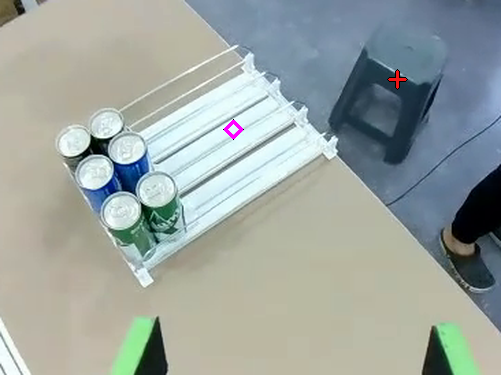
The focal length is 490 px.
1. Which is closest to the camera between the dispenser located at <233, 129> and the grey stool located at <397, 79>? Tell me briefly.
The closer one is the dispenser.
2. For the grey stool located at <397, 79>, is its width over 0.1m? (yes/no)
yes
